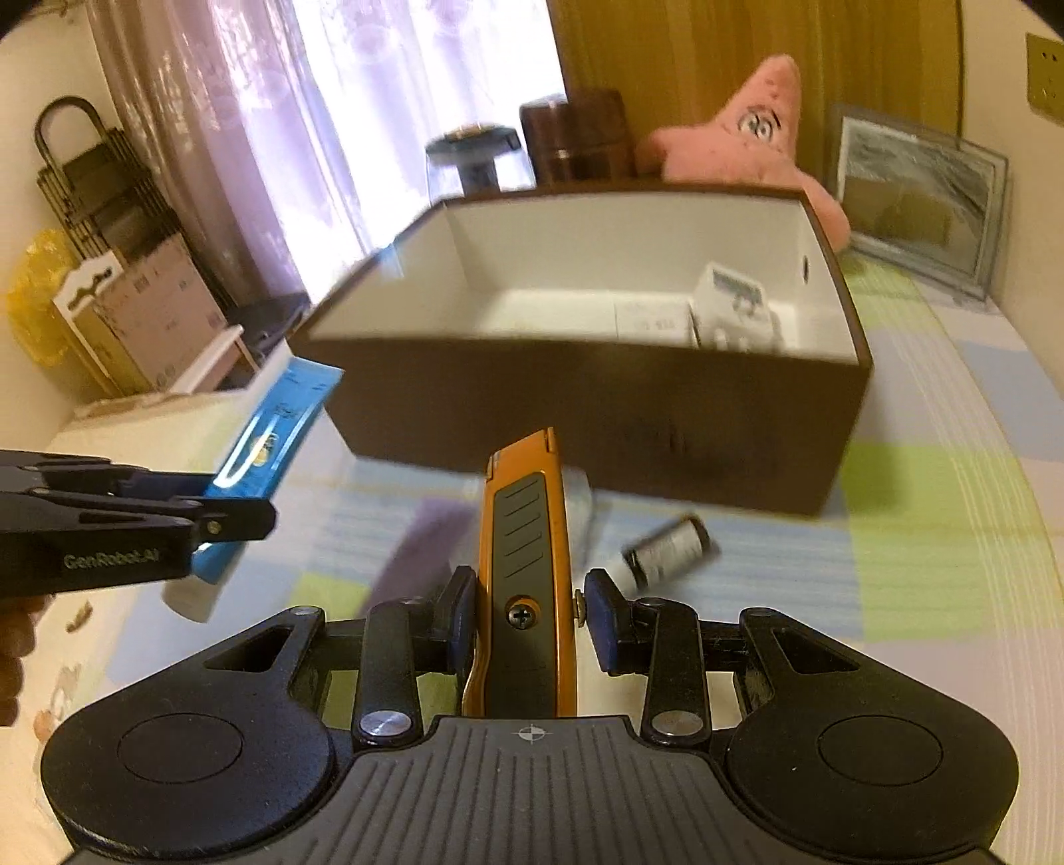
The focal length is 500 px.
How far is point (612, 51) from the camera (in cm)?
40.6
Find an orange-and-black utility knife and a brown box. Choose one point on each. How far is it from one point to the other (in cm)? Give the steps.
Orange-and-black utility knife: at (523, 674), depth ≈ 11.2 cm
Brown box: at (740, 428), depth ≈ 23.4 cm
Offset across the image ≈ 12.6 cm
Depth offset = 23.4 − 11.2 = 12.2 cm
Distance = √(offset across the image² + depth offset²) = √(12.6² + 12.2²) = 17.5 cm
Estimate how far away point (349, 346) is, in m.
0.281
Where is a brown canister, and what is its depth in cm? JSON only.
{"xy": [578, 136], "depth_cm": 41.0}
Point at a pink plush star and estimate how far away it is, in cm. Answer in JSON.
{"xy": [751, 139], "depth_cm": 38.3}
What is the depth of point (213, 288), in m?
1.783
